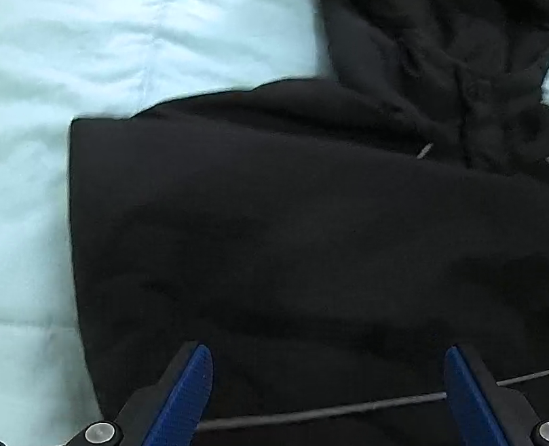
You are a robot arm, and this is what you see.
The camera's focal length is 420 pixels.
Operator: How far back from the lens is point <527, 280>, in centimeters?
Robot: 20.2 cm.
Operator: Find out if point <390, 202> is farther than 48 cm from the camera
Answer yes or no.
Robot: No.
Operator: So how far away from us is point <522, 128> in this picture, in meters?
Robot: 0.261 m.
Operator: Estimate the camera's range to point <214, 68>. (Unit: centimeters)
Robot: 25.9 cm.
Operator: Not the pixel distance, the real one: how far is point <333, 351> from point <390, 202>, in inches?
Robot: 3.0 in.
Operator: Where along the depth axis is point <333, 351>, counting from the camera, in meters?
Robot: 0.178 m.
